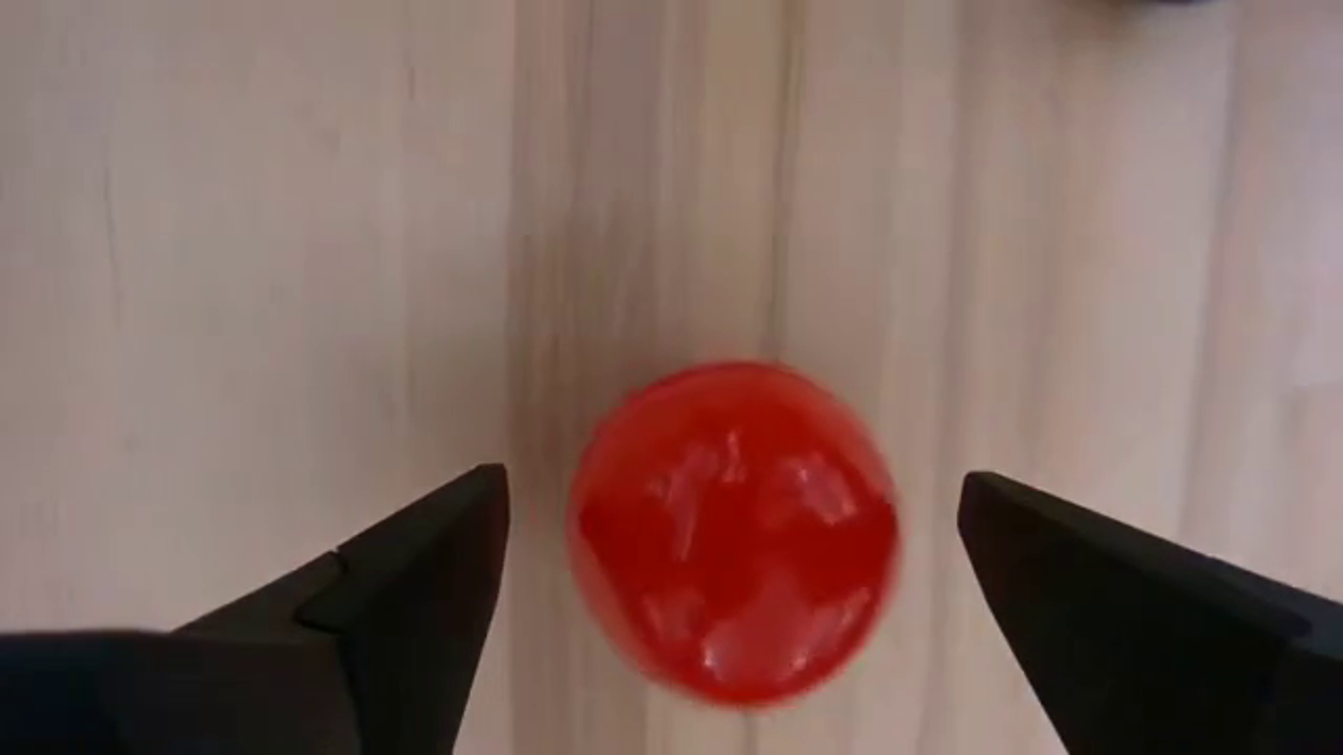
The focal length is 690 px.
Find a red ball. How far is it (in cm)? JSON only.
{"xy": [735, 531], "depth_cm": 10.0}
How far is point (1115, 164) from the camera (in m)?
0.14
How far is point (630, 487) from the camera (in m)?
0.11
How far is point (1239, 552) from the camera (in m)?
0.16
